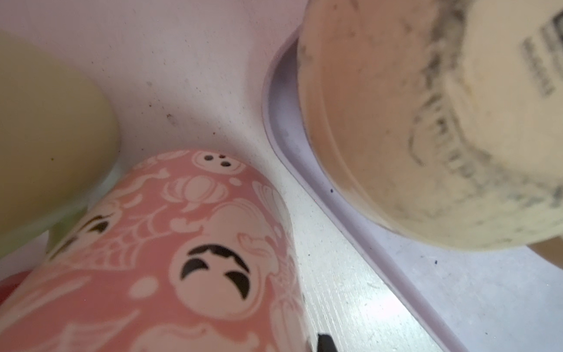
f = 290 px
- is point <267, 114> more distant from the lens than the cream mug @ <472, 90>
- yes
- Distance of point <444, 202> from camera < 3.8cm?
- no
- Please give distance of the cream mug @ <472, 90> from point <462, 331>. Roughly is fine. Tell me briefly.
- Measured point to point, the cream mug @ <472, 90> and point <462, 331> are 16cm apart.
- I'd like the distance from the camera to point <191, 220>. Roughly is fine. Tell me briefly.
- From where the picture was taken, point <191, 220> is about 8cm away.
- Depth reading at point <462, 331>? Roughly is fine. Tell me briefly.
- Looking through the camera, point <462, 331> is about 16cm away.
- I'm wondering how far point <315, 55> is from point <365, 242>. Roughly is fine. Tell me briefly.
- The 3D distance between point <365, 242> and point <315, 55> comes to 11cm.
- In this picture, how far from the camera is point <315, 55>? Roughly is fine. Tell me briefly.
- The z-distance from the camera to point <315, 55> is 7cm.
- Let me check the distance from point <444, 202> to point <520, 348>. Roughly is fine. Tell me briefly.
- The direct distance between point <444, 202> and point <520, 348> works out to 17cm.
